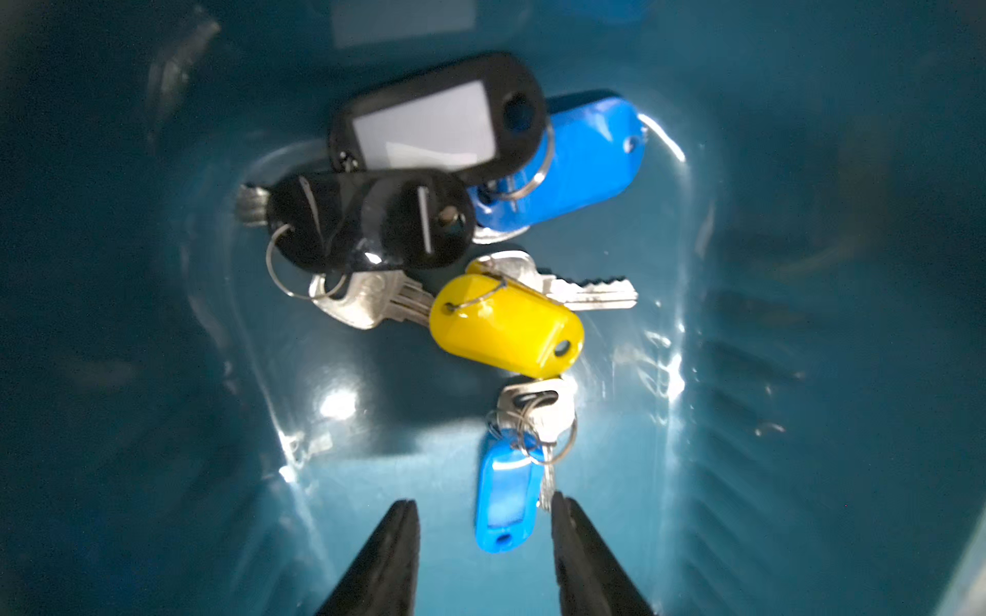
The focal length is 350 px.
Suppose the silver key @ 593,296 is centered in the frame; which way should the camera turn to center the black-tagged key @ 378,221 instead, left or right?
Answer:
left
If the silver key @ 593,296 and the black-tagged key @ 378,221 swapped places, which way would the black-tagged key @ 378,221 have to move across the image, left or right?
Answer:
right
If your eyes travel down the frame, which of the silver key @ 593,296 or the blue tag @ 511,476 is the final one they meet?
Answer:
the blue tag
